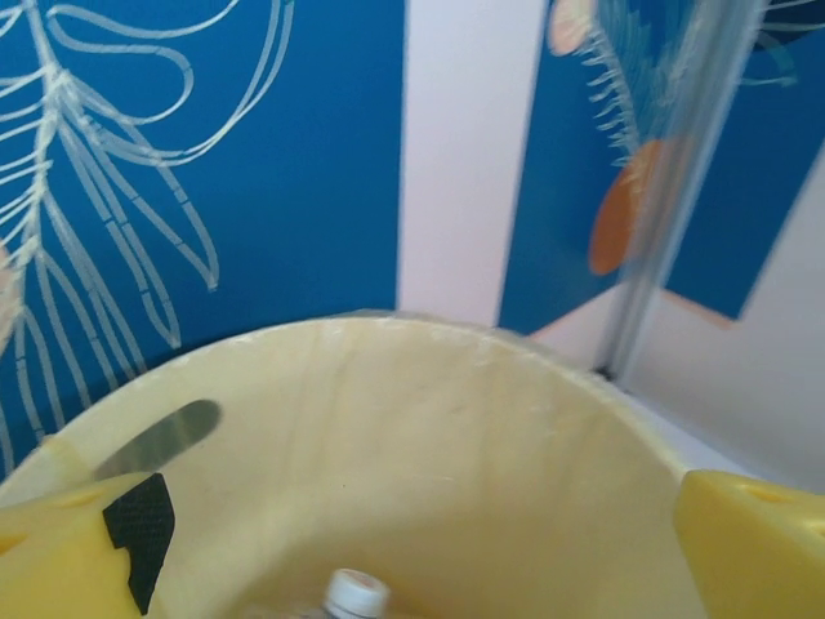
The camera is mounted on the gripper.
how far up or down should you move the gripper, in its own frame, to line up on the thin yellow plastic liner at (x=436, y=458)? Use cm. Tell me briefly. Move the gripper 14 centimeters down.
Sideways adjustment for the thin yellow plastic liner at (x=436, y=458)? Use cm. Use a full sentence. Seen from the wrist camera, the thin yellow plastic liner at (x=436, y=458) is offset from the fingertips by 1 centimeter to the right.
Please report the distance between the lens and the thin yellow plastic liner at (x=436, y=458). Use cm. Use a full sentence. In camera coordinates, the thin yellow plastic liner at (x=436, y=458) has a depth of 30 centimeters.
